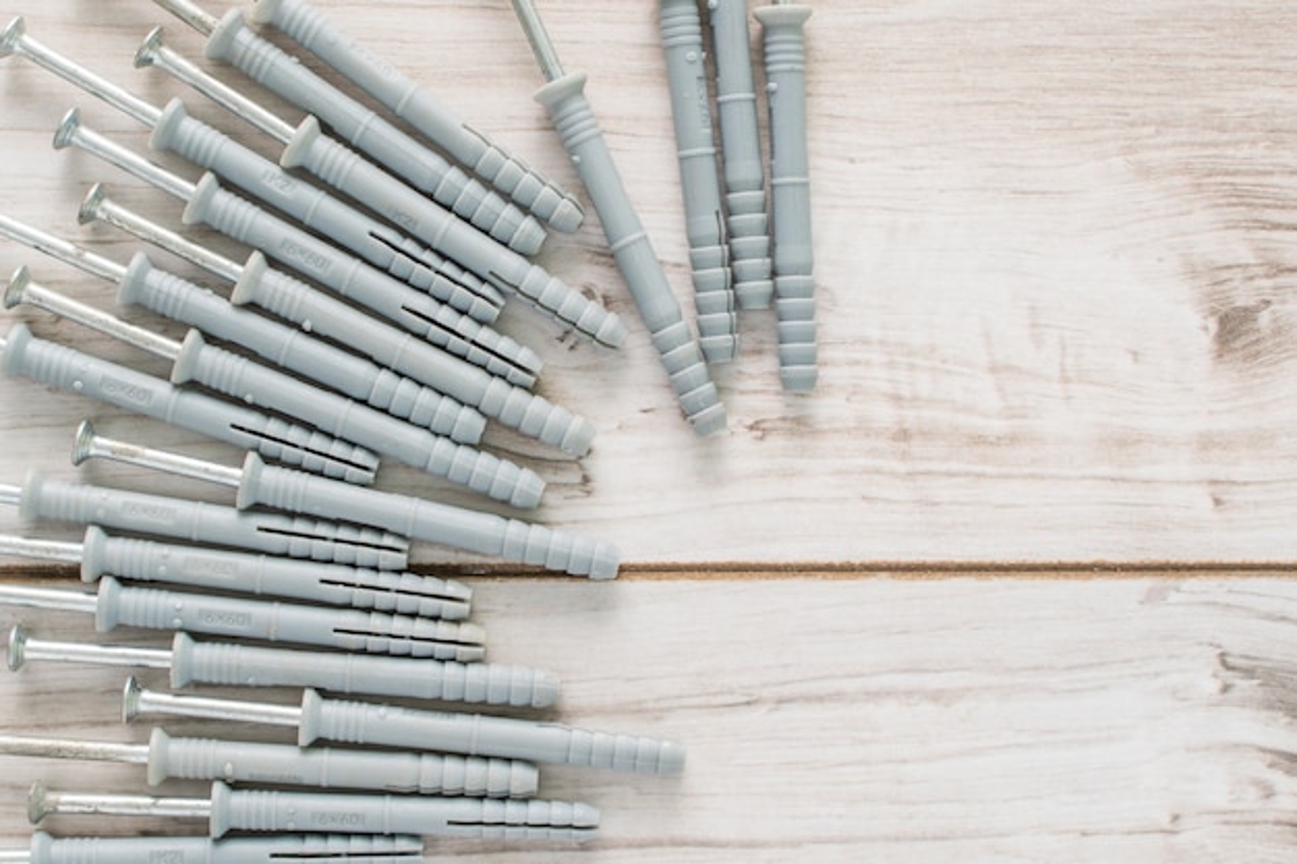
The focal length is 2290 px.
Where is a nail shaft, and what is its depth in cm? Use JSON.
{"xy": [110, 804], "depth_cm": 35.7}
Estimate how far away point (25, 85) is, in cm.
36.6
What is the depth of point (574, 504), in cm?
37.4
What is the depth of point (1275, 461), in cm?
38.8
